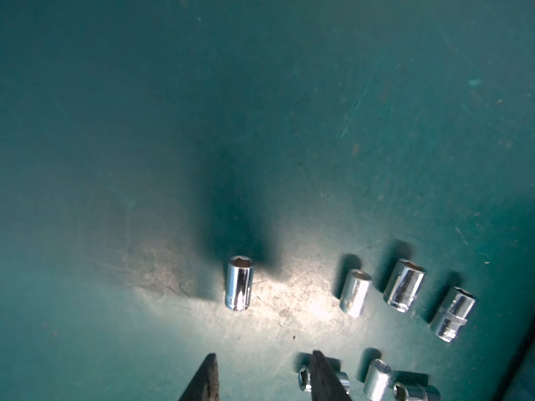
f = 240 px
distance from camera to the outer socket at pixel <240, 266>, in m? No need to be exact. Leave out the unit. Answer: 0.10
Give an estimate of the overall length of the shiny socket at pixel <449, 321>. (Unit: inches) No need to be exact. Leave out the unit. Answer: 1
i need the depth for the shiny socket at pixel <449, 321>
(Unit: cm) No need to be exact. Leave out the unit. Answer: 12
